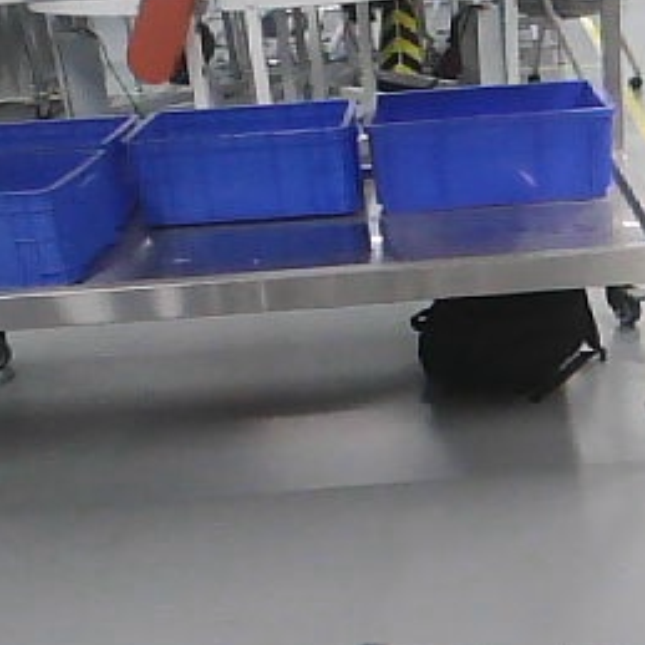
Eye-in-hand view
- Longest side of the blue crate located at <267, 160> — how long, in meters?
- 0.40 m
